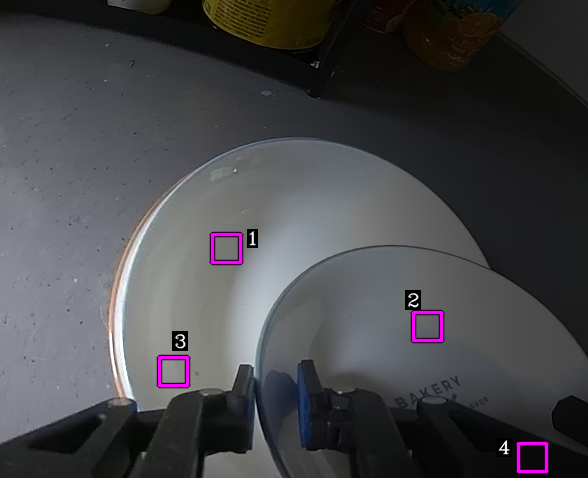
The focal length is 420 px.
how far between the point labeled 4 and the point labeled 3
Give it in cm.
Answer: 14.9
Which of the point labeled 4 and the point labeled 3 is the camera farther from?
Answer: point labeled 3
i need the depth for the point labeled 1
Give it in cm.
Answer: 20.9
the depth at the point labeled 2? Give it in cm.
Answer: 19.0
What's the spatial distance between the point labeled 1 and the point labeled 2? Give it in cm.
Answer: 10.7
